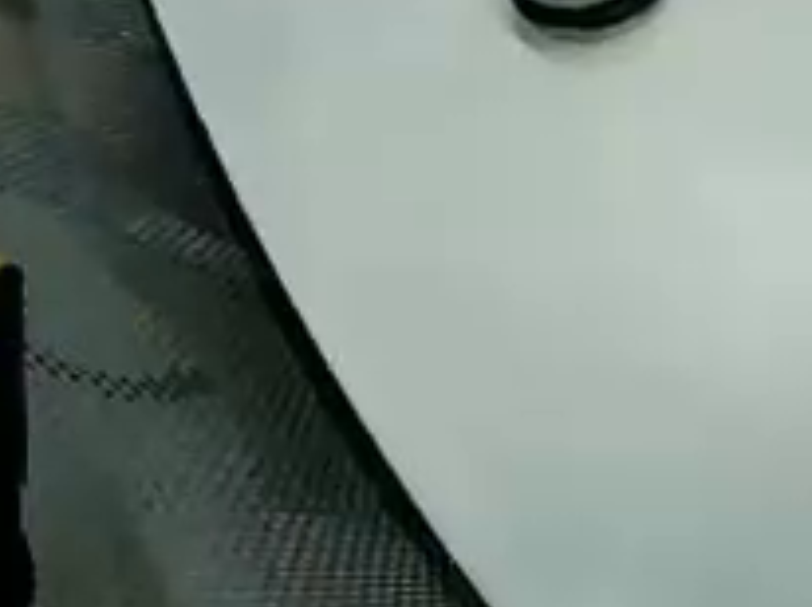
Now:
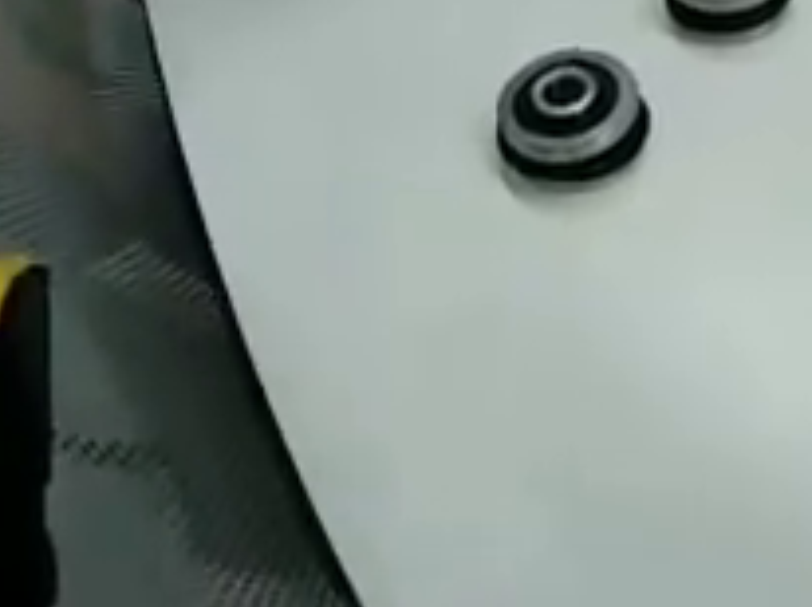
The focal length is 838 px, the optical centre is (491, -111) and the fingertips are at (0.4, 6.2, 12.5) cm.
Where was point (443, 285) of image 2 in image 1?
[463, 150]
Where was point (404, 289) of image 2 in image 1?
[420, 159]
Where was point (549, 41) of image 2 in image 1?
out of view
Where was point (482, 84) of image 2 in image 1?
out of view
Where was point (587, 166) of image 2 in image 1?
[605, 10]
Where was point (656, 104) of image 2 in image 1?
out of view
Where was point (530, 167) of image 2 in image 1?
[544, 15]
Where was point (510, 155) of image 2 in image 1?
[523, 4]
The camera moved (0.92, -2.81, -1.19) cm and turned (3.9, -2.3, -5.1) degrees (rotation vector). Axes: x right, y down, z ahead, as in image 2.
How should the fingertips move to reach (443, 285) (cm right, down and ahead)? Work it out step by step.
In image 1: (463, 150)
Lens distortion: too large to triangulate
Depth: about 21.0 cm
Right of the camera: about -1.3 cm
Down from the camera: about 10.8 cm
Offset = (right, down, depth) - fingertips = (-1.3, 10.8, 21.0) - (0.4, 6.2, 12.5) = (-1.7, 4.6, 8.5) cm
Between the fingers? no
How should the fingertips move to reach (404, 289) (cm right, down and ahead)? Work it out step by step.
In image 1: (420, 159)
Lens distortion: too large to triangulate
Depth: about 21.1 cm
Right of the camera: about -2.4 cm
Down from the camera: about 11.0 cm
Offset = (right, down, depth) - fingertips = (-2.4, 11.0, 21.1) - (0.4, 6.2, 12.5) = (-2.8, 4.8, 8.6) cm
Between the fingers? no
